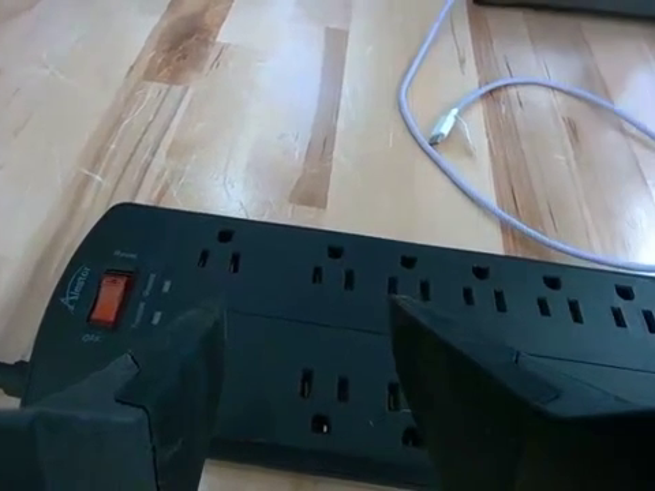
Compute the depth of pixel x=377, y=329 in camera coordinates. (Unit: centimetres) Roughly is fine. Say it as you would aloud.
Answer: seventeen centimetres
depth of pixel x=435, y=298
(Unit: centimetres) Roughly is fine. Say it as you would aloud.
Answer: eighteen centimetres
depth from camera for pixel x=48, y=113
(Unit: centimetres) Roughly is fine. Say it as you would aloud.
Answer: twenty-five centimetres
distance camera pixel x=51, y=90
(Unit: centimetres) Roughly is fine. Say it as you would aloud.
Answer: twenty-six centimetres
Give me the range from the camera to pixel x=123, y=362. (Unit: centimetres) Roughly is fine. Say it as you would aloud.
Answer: seven centimetres
